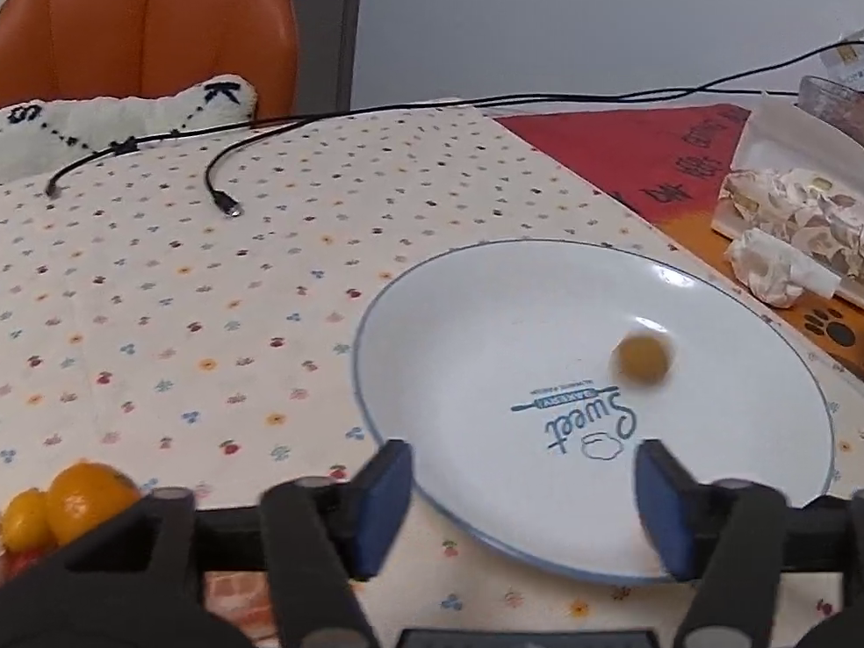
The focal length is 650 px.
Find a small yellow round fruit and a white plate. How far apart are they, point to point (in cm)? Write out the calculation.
Small yellow round fruit: pixel (644, 361), depth: about 30.5 cm
White plate: pixel (490, 346), depth: about 31.2 cm
Gap in the image plane: about 7.3 cm
Depth gap = 31.2 - 30.5 = 0.7 cm
Distance = sqrt(gap in the image plane^2 + depth gap^2) = sqrt(7.3^2 + 0.7^2) = 7.3 cm
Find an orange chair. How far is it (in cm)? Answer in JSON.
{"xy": [139, 21], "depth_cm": 72.2}
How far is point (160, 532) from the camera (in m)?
0.080
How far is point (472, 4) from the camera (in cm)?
131.0
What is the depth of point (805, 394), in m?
0.278
